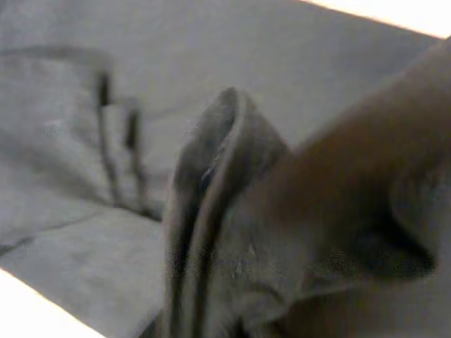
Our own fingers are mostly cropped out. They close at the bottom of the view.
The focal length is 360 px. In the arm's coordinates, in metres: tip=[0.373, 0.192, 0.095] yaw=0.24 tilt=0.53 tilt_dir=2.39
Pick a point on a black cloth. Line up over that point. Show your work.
Black cloth: pixel (57, 89)
Where the gripper would land: (212, 323)
Error right in the image ≈ -0.117 m
Error up in the image ≈ 0.094 m
Image right, in the arm's axes = (cos(yaw), sin(yaw)) = (cos(0.24), sin(0.24)) = (0.971, 0.238)
Image up, in the arm's axes = (-sin(yaw), cos(yaw)) = (-0.238, 0.971)
Move = error right · image right + error up · image up = -0.117 · (0.971, 0.238) + 0.094 · (-0.238, 0.971) = (-0.136, 0.063) m
Target = tip + move = (0.373, 0.192) + (-0.136, 0.063) = (0.237, 0.255) m
Length of the move = √((-0.136)² + 0.063²) = 0.150 m
Lined up before the move (within 0.02 m)? 0.150 ≥ 0.02, so no
